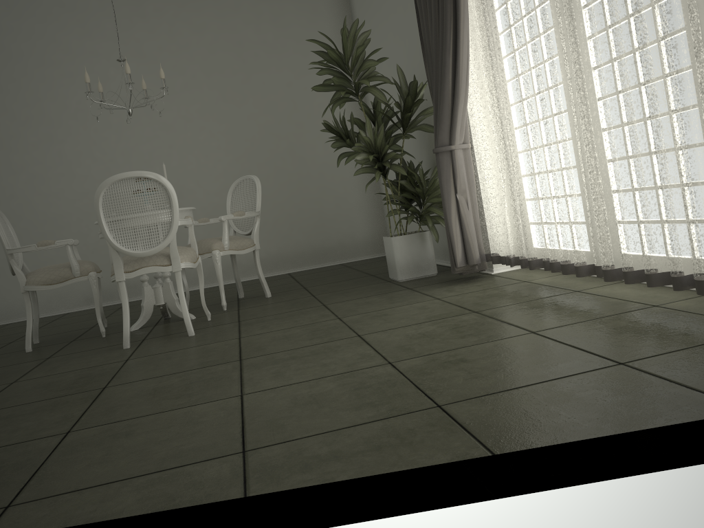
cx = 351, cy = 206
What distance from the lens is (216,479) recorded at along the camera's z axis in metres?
1.55

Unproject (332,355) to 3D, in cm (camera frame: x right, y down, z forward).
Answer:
(-9, 66, 267)

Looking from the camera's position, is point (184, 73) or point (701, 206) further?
point (184, 73)

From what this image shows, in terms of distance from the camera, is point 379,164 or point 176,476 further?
point 379,164

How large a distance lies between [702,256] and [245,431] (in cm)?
174

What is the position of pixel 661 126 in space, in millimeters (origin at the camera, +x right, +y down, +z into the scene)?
(1214, -314, 2385)

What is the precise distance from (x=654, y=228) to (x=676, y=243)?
16 cm

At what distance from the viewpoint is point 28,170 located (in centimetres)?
660

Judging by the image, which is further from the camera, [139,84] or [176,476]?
[139,84]

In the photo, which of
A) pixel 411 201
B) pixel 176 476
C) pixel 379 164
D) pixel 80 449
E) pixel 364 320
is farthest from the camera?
pixel 411 201

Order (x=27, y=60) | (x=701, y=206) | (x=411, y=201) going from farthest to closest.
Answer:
(x=27, y=60)
(x=411, y=201)
(x=701, y=206)

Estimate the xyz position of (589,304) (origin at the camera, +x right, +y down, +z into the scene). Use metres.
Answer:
(1.12, 0.46, 2.85)

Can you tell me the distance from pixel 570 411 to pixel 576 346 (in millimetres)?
643

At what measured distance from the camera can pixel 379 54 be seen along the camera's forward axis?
6424mm

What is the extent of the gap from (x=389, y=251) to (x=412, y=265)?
232 mm

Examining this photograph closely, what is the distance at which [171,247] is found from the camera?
3.79m

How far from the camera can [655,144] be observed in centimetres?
239

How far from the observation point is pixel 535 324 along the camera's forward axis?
2635 millimetres

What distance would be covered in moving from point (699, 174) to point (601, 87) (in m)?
0.63

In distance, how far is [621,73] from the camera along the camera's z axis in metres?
2.54

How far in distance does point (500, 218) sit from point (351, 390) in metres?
2.14

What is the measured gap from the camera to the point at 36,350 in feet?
13.8

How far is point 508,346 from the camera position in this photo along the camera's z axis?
236 centimetres
